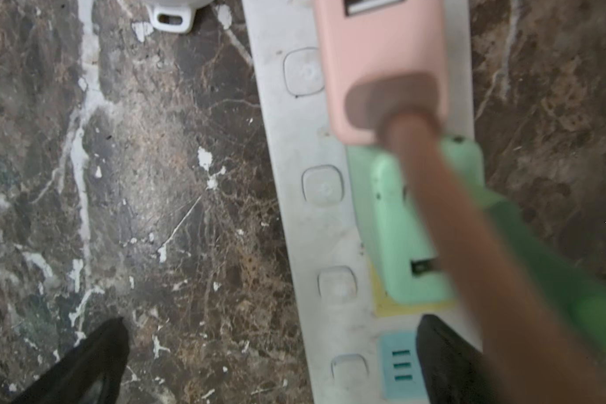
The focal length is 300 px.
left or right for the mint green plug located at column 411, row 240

right

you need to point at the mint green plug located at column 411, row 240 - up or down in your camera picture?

up

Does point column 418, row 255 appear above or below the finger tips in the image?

above

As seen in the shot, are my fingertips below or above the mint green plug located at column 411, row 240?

below

